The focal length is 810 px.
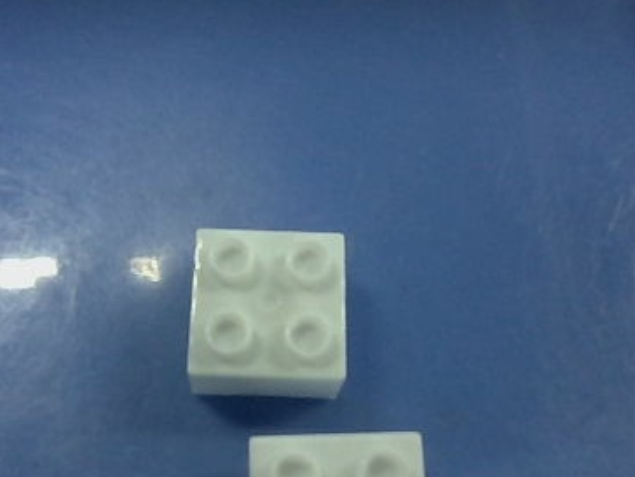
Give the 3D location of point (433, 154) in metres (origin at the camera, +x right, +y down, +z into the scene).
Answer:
(0.029, -0.021, 0.206)

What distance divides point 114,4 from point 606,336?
151 millimetres

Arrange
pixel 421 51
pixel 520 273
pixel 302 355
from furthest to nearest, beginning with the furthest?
pixel 421 51
pixel 520 273
pixel 302 355

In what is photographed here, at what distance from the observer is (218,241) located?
0.552 ft

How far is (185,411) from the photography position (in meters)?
0.17

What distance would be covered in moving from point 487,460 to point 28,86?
0.472 feet

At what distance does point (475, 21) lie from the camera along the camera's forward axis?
8.78 inches

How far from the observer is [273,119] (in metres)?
0.21

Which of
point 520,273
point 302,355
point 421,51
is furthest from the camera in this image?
point 421,51

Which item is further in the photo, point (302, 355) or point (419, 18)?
point (419, 18)

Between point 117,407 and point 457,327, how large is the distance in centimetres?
7.9

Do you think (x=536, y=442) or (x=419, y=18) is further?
(x=419, y=18)

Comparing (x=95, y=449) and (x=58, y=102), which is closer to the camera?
(x=95, y=449)

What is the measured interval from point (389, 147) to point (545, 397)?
7.1 centimetres

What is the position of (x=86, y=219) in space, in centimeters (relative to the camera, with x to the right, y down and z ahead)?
(-5.5, -0.5, 19.1)

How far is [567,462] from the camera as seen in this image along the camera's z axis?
0.18m

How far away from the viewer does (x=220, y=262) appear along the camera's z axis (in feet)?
0.55

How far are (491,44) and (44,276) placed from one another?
131 millimetres

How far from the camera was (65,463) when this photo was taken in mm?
169

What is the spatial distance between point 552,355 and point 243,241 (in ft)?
0.25

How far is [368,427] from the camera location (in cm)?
17.7

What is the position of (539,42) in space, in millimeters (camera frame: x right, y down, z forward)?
(60, -53, 222)

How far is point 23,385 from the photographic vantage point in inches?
6.88
